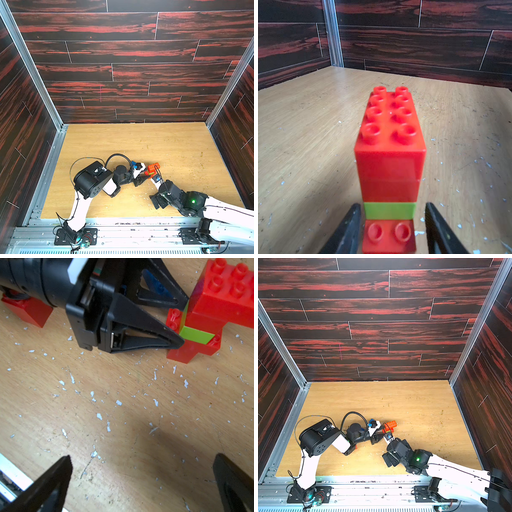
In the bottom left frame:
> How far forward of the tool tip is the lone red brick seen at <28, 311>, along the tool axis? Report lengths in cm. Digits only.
13.8
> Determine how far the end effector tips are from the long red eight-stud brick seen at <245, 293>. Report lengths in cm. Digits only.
13.3
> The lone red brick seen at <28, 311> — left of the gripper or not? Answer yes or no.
Yes
